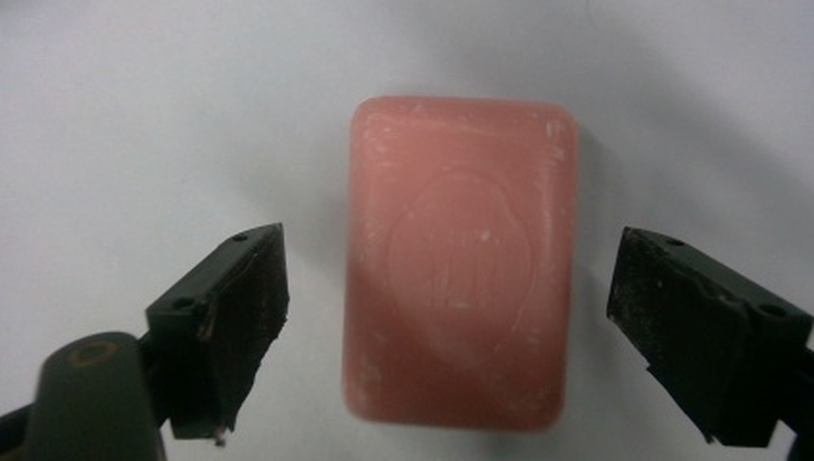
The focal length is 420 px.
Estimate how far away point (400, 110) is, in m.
0.095
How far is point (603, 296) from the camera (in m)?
0.120
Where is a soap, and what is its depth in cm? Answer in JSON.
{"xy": [457, 260], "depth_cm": 9.1}
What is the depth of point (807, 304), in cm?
11.7
